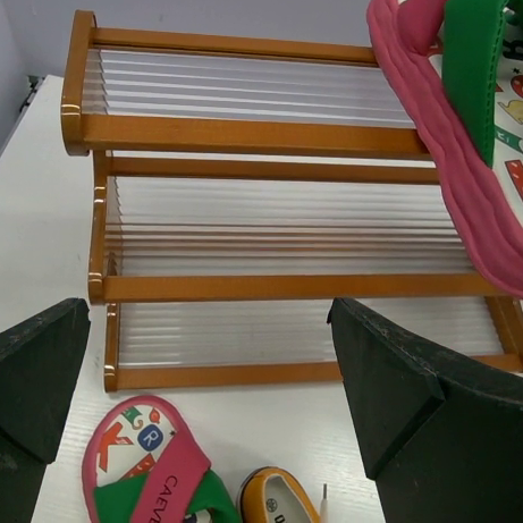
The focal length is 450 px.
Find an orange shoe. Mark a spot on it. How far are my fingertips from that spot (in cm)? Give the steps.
Where the fingertips would meet: pixel (209, 305), depth ≈ 14.9 cm
Orange shoe: pixel (272, 497), depth ≈ 39.3 cm
Forward = object depth - fingertip depth = 39.3 - 14.9 = 24.4 cm
Right of the fingertips ≈ 4.7 cm
Down from the fingertips ≈ 19.8 cm
Distance = sqrt(forward^2 + right^2 + down^2) = sqrt(24.4^2 + 4.7^2 + 19.8^2) = 31.8 cm
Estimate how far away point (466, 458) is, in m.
0.068
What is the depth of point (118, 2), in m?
0.564
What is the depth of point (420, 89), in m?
0.270
